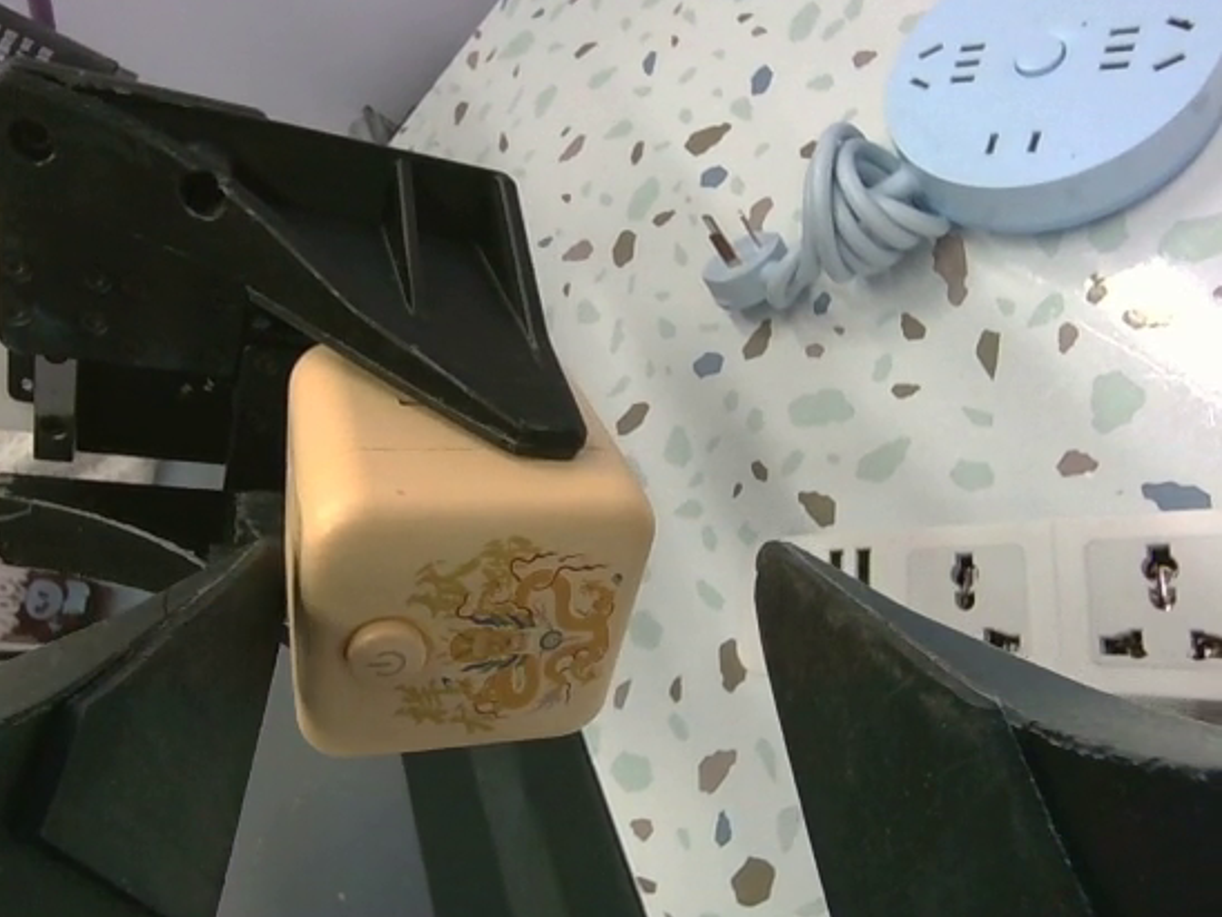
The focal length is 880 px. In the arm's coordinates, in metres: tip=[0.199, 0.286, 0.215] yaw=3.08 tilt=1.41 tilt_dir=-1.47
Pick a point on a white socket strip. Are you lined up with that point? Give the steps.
White socket strip: pixel (1111, 601)
Going straight down, the gripper lands at: (517, 562)
Gap right in the image ≈ 0.052 m
Gap up in the image ≈ 0.019 m (as if seen from straight overhead; perspective puts the point's pixel below the landing spot)
Image right, in the arm's axes = (cos(yaw), sin(yaw)) = (cos(3.08), sin(3.08)) = (-0.998, 0.062)
Image up, in the arm's axes = (-sin(yaw), cos(yaw)) = (-0.062, -0.998)
Move = gap right · image right + gap up · image up = 0.052 · (-0.998, 0.062) + 0.019 · (-0.062, -0.998) = (-0.053, -0.016) m
New position = tip + move = (0.199, 0.286) + (-0.053, -0.016) = (0.146, 0.270) m
Length of the move = √((-0.053)² + (-0.016)²) = 0.055 m
Lined up (within 0.02 m)? 0.055 ≥ 0.02, so no
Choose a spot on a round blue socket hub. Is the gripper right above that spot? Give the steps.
Round blue socket hub: pixel (1055, 88)
Going straight down, the gripper lands at: (517, 562)
Gap right in the image ≈ 0.082 m
Gap up in the image ≈ 0.181 m
Image right, in the arm's axes = (cos(yaw), sin(yaw)) = (cos(3.08), sin(3.08)) = (-0.998, 0.062)
Image up, in the arm's axes = (-sin(yaw), cos(yaw)) = (-0.062, -0.998)
Move = gap right · image right + gap up · image up = 0.082 · (-0.998, 0.062) + 0.181 · (-0.062, -0.998) = (-0.093, -0.176) m
New position = tip + move = (0.199, 0.286) + (-0.093, -0.176) = (0.106, 0.110) m
Length of the move = √((-0.093)² + (-0.176)²) = 0.199 m
Lined up (within 0.02 m)? 0.199 ≥ 0.02, so no
